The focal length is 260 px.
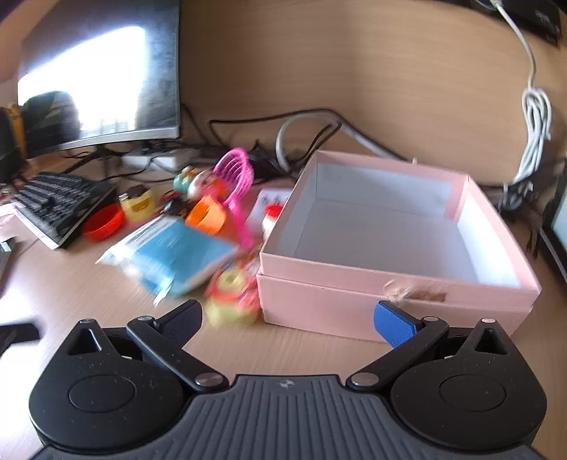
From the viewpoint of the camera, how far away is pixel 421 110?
0.30 metres

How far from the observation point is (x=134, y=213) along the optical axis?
28.8 cm

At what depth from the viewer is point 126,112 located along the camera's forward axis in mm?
322

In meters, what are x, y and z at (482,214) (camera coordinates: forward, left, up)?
(0.219, -0.206, 0.026)

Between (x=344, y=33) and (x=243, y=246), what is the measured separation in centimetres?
31.9

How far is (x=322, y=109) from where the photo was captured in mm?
329

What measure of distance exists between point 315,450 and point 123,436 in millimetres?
36

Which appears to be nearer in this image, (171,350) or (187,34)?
(171,350)

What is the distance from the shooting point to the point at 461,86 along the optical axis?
0.25 meters

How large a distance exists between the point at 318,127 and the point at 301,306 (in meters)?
0.29

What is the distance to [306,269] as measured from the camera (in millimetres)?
160

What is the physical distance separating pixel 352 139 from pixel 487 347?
1.108ft

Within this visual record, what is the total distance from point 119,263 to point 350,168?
0.26 m

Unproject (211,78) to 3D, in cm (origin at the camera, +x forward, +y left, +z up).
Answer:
(38.7, 13.3, 28.2)

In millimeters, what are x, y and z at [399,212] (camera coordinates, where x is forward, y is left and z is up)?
(305, -141, 33)

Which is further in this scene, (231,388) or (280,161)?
(280,161)

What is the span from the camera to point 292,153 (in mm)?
408

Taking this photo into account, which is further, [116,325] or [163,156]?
[163,156]

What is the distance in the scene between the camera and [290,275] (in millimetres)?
164

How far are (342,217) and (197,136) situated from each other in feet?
1.11

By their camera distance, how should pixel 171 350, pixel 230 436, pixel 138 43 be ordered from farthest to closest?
pixel 138 43 → pixel 171 350 → pixel 230 436

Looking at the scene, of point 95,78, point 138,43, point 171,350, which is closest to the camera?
point 171,350

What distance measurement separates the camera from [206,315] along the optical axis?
19.8cm
